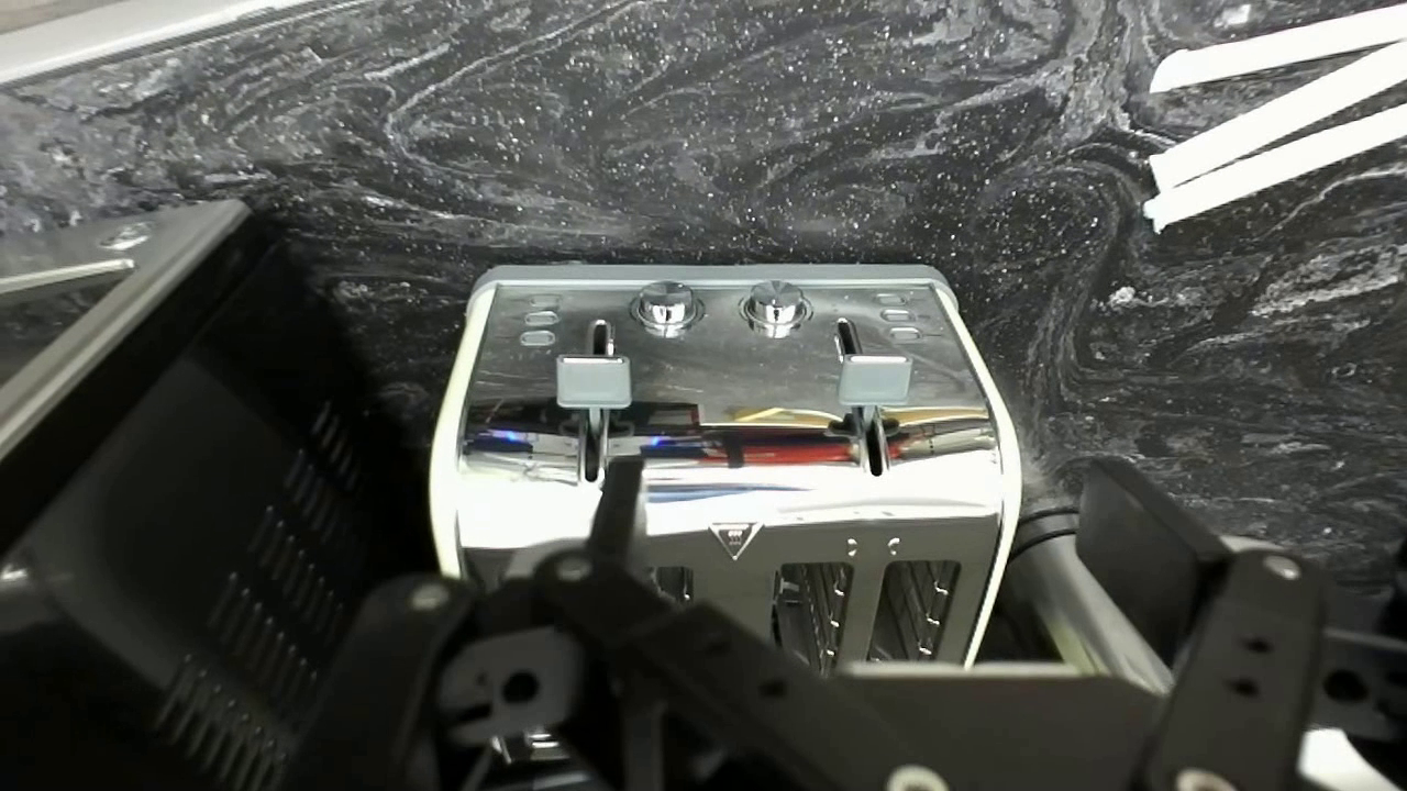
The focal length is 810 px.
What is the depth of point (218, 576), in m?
0.340
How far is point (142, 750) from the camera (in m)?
0.299
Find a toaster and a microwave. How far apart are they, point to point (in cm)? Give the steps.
Toaster: pixel (731, 499), depth ≈ 33.3 cm
Microwave: pixel (209, 460), depth ≈ 34.6 cm
Difference across the image ≈ 22.4 cm
Depth difference = 34.6 - 33.3 = 1.3 cm
Total distance = √(difference across the image² + depth difference²) = √(22.4² + 1.3²) = 22.4 cm
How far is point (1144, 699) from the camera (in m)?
0.092
